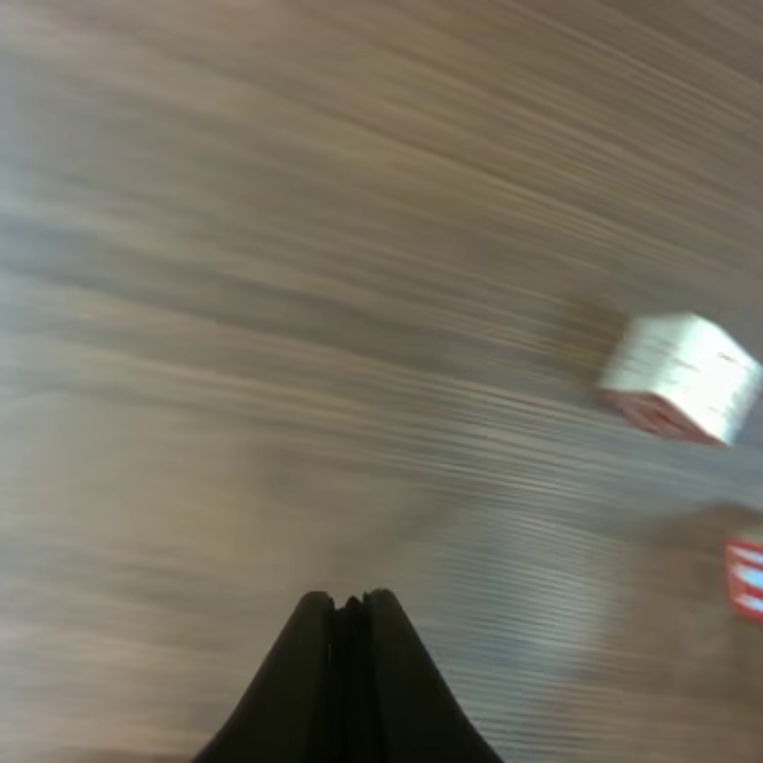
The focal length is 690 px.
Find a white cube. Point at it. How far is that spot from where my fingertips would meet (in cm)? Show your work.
Where the fingertips would meet: pixel (345, 627), depth ≈ 9.5 cm
White cube: pixel (683, 380), depth ≈ 21.4 cm
Forward = object depth - fingertip depth = 21.4 - 9.5 = 11.9 cm
Right of the fingertips ≈ 10.4 cm
Down from the fingertips ≈ -3.5 cm
Total distance = sqrt(forward^2 + right^2 + down^2) = sqrt(11.9^2 + 10.4^2 + (-3.5)^2) = 16.2 cm
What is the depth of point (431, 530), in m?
0.220
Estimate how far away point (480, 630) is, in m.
0.227
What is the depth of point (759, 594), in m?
0.252
